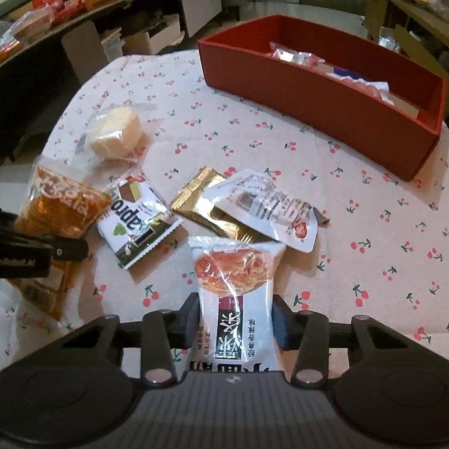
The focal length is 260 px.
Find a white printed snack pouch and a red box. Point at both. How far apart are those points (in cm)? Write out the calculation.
White printed snack pouch: at (247, 195), depth ≈ 19.2 cm
Red box: at (239, 66), depth ≈ 24.3 cm
Gap in the image plane ≈ 16.4 cm
Depth gap = 24.3 - 19.2 = 5.1 cm
Straight-line distance = √(gap in the image plane² + depth gap²) = √(16.4² + 5.1²) = 17.2 cm
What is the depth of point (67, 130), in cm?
29.4
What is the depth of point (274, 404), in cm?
4.7
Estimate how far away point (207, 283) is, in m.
0.135
